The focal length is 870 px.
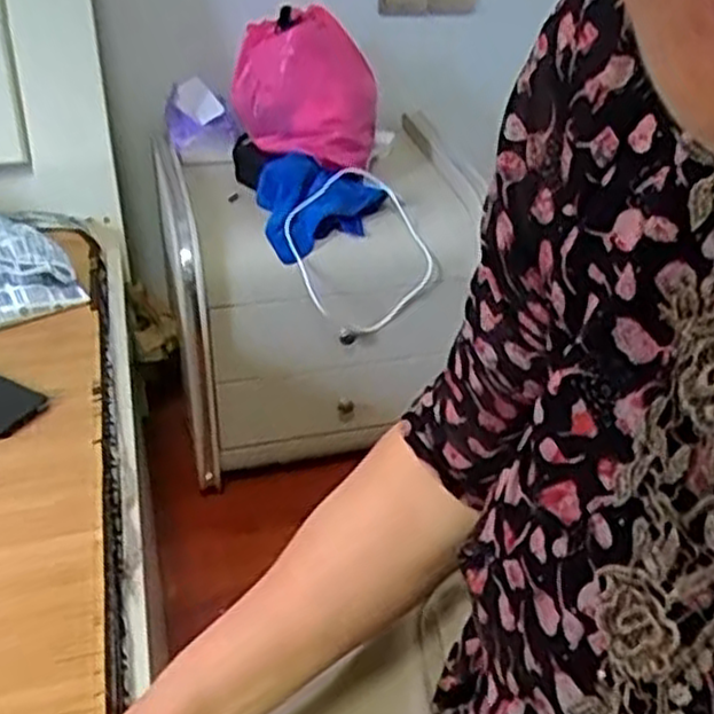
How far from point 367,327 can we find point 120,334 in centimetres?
35.0

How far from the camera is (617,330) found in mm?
281

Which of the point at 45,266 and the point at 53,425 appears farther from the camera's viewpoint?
the point at 45,266

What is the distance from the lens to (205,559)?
1257 mm

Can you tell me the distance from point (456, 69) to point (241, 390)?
72.5cm

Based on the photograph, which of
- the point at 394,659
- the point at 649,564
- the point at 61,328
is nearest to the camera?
the point at 649,564

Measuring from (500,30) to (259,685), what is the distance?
143.8cm

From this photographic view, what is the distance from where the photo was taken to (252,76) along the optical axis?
1236 millimetres

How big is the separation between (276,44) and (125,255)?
0.389 metres

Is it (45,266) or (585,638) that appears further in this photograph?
(45,266)

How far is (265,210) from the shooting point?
1.241 meters

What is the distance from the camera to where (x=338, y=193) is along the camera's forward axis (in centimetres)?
125.1

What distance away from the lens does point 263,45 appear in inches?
48.49

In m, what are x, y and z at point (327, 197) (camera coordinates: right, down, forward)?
(-0.043, -0.227, 1.244)

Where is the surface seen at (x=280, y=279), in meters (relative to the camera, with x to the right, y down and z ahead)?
(-0.108, -0.109, 1.221)

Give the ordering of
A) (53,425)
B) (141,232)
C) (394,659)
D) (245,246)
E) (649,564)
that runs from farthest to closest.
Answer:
1. (141,232)
2. (245,246)
3. (53,425)
4. (394,659)
5. (649,564)

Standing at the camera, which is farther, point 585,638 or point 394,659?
point 394,659

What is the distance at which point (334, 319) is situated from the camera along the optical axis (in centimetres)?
125.1

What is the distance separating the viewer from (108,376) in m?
1.052

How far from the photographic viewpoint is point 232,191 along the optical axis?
129.7cm

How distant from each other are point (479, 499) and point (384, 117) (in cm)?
108.8

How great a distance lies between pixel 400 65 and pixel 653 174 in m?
1.263

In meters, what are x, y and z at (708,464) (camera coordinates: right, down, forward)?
(0.104, 0.032, 0.256)
